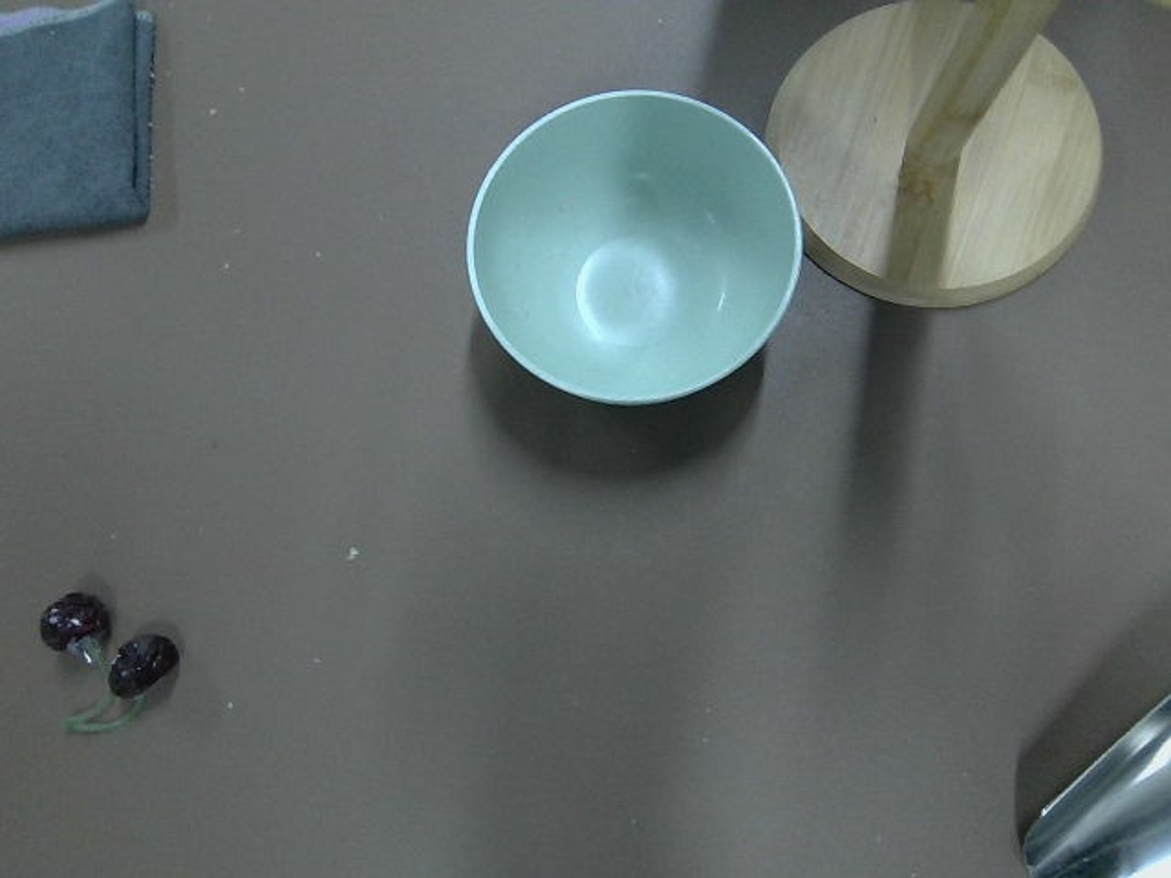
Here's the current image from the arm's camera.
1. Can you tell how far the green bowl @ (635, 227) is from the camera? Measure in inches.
15.2 in from the camera.
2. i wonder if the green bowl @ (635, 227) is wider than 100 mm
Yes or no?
Yes
